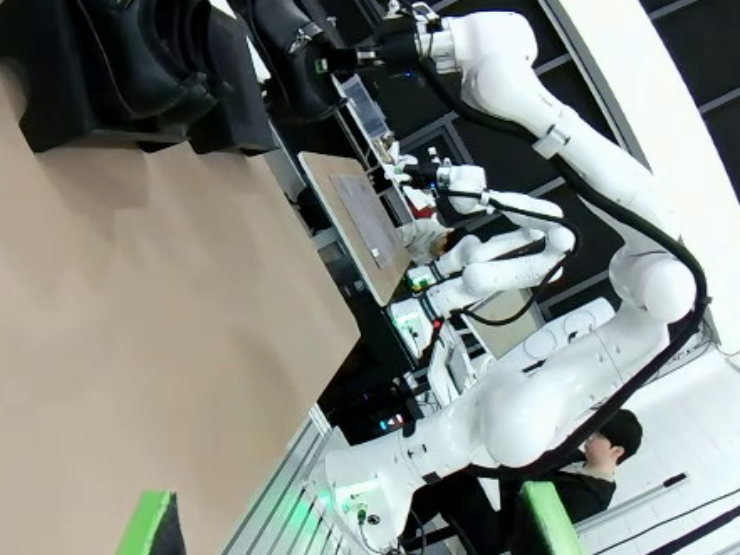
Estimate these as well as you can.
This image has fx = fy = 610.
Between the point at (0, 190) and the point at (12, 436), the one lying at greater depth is the point at (0, 190).
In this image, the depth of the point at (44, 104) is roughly 0.49 m.
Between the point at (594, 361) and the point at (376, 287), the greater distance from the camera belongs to the point at (376, 287).
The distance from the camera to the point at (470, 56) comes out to 0.85 m.
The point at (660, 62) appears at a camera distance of 3.81 m.
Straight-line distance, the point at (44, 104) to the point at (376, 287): 1.62 m.
